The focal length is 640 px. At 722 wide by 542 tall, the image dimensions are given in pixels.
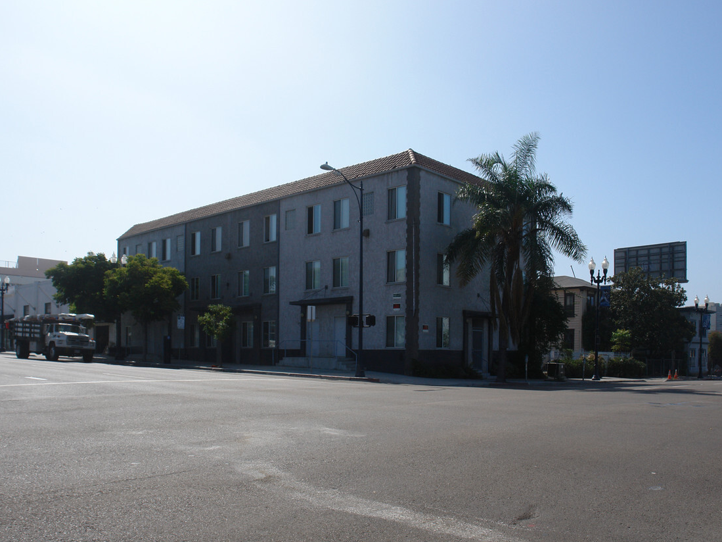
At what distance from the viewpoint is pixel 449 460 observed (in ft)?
24.5

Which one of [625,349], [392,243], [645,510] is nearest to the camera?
[645,510]

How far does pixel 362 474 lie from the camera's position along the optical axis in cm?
673

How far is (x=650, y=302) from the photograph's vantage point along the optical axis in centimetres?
5343

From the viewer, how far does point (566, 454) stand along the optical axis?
8069 mm

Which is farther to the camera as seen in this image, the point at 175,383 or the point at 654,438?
the point at 175,383

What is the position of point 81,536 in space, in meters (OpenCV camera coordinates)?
(-2.04, 1.93, 4.67)

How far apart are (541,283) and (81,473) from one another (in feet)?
78.9

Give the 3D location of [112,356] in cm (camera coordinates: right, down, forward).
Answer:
(-1859, 637, 4801)

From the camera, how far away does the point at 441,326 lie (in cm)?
3104

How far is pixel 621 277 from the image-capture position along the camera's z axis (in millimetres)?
55738

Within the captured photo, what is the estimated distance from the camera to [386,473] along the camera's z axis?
22.2ft

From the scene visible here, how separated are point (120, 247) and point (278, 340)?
23.0 meters

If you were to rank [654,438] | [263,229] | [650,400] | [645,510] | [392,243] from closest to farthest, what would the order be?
1. [645,510]
2. [654,438]
3. [650,400]
4. [392,243]
5. [263,229]

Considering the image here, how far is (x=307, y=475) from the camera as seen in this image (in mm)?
6681

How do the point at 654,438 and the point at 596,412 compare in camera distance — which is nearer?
the point at 654,438

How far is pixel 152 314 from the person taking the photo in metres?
40.9

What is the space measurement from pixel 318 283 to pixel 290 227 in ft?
14.1

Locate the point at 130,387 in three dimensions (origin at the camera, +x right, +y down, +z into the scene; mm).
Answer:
(-6102, 3068, 16962)

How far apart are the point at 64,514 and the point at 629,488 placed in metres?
5.22

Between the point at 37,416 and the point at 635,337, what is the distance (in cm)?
5139

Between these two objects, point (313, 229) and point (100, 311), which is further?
point (100, 311)

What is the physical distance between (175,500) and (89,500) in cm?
74
